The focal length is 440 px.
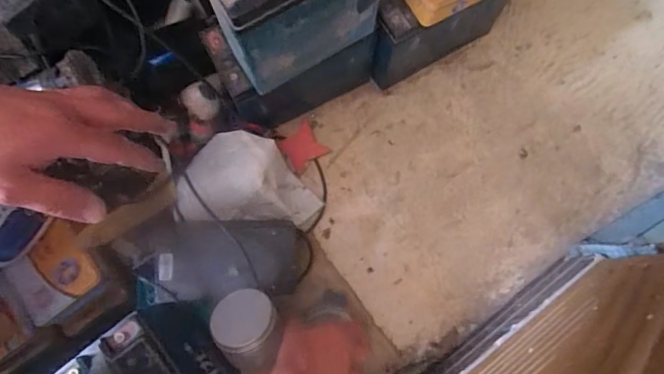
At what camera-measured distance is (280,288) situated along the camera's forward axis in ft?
2.036

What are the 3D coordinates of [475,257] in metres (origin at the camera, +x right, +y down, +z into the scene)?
(0.227, 0.111, 0.692)

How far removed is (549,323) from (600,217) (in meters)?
0.288

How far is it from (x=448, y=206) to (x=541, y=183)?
158 mm

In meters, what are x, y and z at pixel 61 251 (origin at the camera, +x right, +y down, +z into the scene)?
(-0.361, 0.087, 0.586)

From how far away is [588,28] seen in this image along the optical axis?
0.774 metres

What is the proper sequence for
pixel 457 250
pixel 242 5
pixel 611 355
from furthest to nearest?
pixel 457 250 > pixel 242 5 > pixel 611 355

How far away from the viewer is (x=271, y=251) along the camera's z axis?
2.001 ft

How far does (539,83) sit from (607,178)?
0.191 metres

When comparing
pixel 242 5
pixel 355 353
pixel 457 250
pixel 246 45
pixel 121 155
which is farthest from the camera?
pixel 457 250

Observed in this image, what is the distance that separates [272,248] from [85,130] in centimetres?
35.2

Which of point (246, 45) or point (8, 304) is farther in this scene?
point (8, 304)

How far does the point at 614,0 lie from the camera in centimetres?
78.2

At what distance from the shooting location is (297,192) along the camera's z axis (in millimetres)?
693

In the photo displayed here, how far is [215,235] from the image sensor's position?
0.595m

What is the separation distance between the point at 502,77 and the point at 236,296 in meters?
0.567

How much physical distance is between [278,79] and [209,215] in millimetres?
218

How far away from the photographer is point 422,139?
0.737 metres

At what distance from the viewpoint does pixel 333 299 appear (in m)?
0.678

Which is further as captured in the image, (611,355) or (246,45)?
(246,45)

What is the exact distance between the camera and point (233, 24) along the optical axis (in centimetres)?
41.8

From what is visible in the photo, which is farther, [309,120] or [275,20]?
[309,120]

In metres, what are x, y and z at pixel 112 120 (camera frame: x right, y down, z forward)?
(-0.157, -0.048, 0.314)
